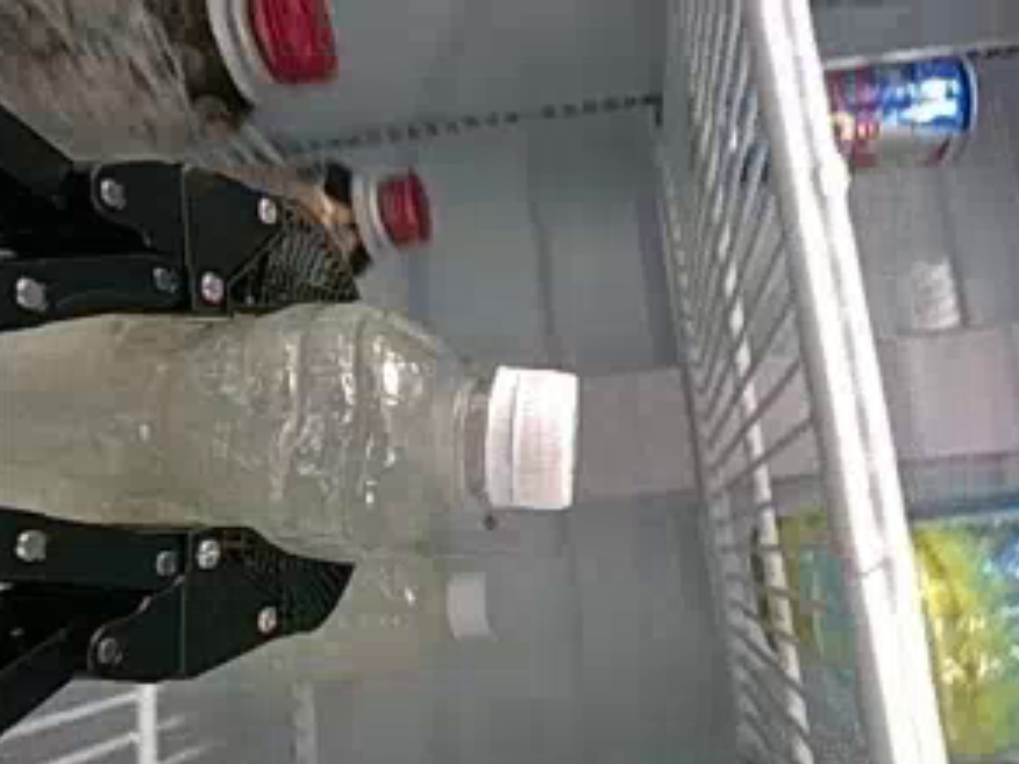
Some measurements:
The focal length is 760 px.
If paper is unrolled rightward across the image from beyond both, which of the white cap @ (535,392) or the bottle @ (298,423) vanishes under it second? the white cap
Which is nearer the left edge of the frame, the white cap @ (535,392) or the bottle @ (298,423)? the bottle
